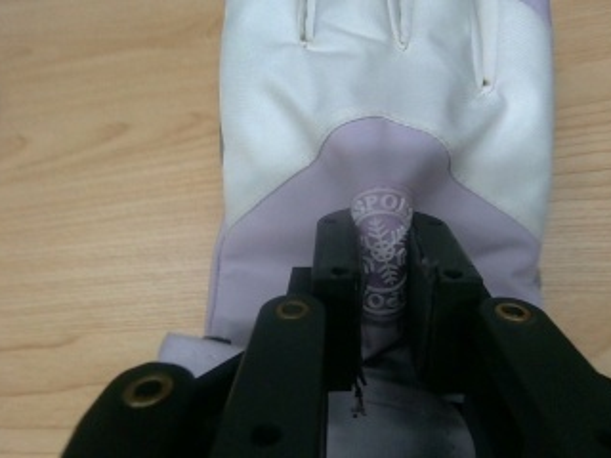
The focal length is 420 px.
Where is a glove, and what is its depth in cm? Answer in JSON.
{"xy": [386, 109], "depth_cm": 9.3}
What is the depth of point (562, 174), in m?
0.148
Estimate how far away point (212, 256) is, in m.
0.144
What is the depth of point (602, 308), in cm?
12.5
